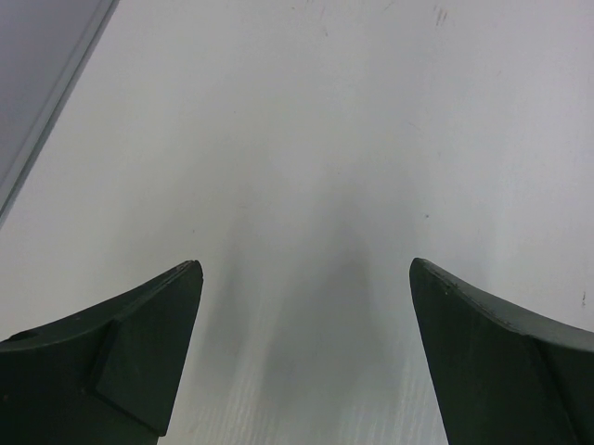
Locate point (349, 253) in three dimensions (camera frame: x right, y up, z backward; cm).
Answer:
(2.7, -1.7, -20.2)

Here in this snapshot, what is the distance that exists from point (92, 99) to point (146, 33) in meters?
0.07

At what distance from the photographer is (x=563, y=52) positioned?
0.728 feet

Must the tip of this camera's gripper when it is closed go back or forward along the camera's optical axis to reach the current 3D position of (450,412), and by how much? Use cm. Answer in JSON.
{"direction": "back", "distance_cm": 4.1}

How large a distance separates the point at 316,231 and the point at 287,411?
96 millimetres

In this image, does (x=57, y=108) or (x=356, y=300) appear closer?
(x=356, y=300)

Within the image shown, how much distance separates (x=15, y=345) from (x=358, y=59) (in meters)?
0.24

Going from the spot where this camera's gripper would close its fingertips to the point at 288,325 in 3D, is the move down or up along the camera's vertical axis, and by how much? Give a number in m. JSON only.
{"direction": "down", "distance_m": 0.036}

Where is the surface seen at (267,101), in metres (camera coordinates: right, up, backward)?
(-0.023, 0.082, -0.243)

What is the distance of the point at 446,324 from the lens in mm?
110

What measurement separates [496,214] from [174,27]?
0.27 meters

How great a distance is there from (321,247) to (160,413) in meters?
0.12

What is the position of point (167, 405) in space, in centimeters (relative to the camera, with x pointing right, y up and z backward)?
(-4.3, -5.8, -11.5)

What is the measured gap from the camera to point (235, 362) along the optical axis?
0.632 feet

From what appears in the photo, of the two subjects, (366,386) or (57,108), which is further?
(57,108)

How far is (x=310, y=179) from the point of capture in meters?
0.22

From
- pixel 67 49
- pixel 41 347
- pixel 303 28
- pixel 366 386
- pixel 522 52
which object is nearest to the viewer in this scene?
pixel 41 347

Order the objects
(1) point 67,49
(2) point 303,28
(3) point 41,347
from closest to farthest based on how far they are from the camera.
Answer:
(3) point 41,347 → (2) point 303,28 → (1) point 67,49

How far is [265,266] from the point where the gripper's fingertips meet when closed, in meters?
0.06

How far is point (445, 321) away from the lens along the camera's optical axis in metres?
0.11

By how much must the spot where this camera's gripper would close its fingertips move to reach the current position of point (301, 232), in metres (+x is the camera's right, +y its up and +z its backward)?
(-0.001, 0.014, -0.061)

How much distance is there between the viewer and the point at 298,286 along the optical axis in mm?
201

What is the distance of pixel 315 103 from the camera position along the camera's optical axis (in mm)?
237

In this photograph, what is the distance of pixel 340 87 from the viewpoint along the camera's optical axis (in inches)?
9.36

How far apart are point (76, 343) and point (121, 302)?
0.03 metres

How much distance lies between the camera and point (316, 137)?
228mm

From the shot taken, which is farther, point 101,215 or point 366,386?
point 101,215
